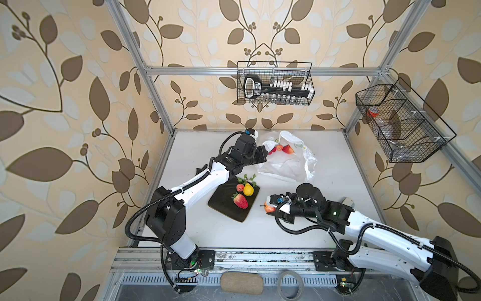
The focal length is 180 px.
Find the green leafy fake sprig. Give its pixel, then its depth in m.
(244, 180), 0.963 m
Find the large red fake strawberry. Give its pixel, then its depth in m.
(240, 201), 0.867 m
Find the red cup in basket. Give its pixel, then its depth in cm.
(373, 111), 89.0 cm
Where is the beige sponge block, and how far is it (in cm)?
(242, 280), 68.1 cm
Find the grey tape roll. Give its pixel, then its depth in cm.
(279, 279), 70.7 cm
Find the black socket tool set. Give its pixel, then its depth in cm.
(280, 91), 84.7 cm
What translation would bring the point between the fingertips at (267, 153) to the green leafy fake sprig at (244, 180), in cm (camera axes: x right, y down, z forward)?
-10.3, 14.6, 13.9
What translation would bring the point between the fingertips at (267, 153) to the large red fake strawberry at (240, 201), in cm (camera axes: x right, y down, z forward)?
-12.0, 22.7, 4.3
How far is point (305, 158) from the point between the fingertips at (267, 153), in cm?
16.3
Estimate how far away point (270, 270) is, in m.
0.738
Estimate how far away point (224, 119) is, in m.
1.202
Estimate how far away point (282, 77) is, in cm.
96.0
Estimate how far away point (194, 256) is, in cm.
65.7
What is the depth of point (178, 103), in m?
1.113
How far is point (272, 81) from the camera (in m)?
0.818
